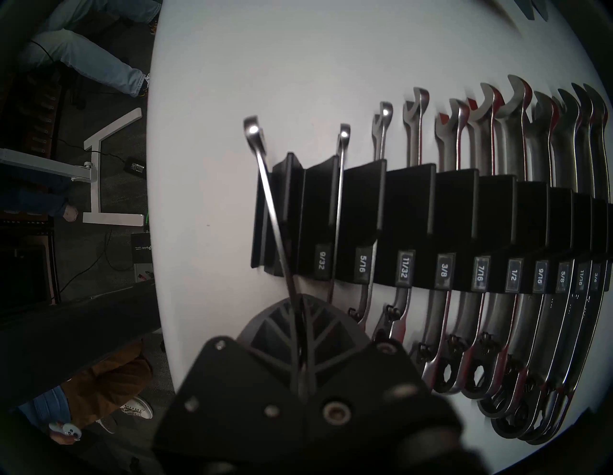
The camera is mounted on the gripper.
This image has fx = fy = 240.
1. What's farther from the viewpoint: pixel (265, 337) or pixel (152, 85)?
pixel (152, 85)
2. What's farther from the viewpoint: pixel (156, 139) or pixel (120, 128)?
pixel (120, 128)
3. What's farther from the viewpoint: pixel (482, 253) or pixel (340, 141)?
pixel (340, 141)
